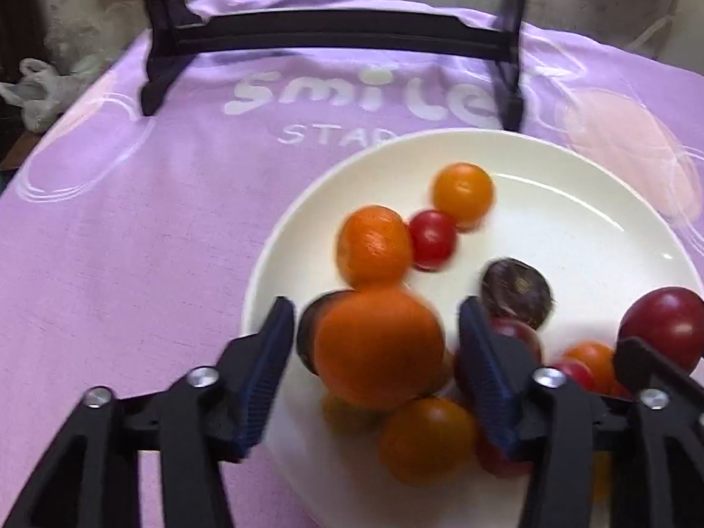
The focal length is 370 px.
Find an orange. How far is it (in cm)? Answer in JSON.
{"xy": [379, 341], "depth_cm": 10.8}
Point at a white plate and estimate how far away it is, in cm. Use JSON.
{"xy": [561, 215], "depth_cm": 22.3}
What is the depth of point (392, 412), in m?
0.129
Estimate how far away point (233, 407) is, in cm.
7.0
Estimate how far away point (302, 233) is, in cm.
19.2
